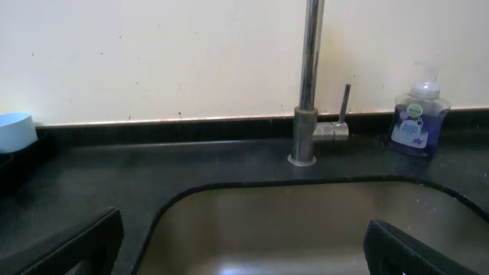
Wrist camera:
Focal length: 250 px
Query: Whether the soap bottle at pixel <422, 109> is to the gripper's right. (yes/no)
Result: yes
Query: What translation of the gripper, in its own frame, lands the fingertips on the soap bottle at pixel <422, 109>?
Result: It's 28.6 centimeters right, 7.2 centimeters down and 31.7 centimeters forward.
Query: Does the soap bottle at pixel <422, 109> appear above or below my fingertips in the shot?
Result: The soap bottle at pixel <422, 109> appears above the fingertips in the shot.
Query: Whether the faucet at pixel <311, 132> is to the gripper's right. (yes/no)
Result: yes
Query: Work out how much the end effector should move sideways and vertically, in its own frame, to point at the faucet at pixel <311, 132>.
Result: The in-plane displacement from the gripper axis to the faucet at pixel <311, 132> amounts to 10.0 centimeters right and 9.8 centimeters down.
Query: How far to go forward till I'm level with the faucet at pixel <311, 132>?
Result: 28.1 centimeters more.
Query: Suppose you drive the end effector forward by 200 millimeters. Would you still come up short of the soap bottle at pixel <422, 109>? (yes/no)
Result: yes
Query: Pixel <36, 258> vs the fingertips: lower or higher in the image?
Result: Pixel <36, 258> is lower in the image.
